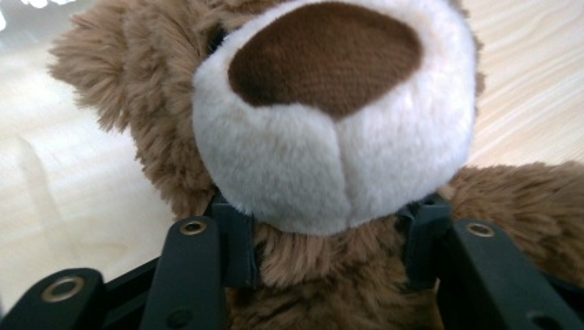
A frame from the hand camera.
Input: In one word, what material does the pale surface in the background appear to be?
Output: Wood
Input: Looking at this photo, what's the depth of the spot at x=284, y=140? Measure in inches. Digits only.
Output: 2.7
Input: Can you tell if the spot at x=18, y=84 is closer to the camera than the spot at x=434, y=147? (Y/N)
Output: N
Input: Check whether the distance from the camera to the bear at x=331, y=138 exceeds 2 inches. (Y/N)
Output: Y
Input: The spot at x=338, y=83 vs the spot at x=168, y=143: is the first one farther from the camera? (Y/N)
Output: N
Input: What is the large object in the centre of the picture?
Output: A brown plush bear
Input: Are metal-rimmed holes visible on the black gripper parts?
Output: Yes, they are visible.
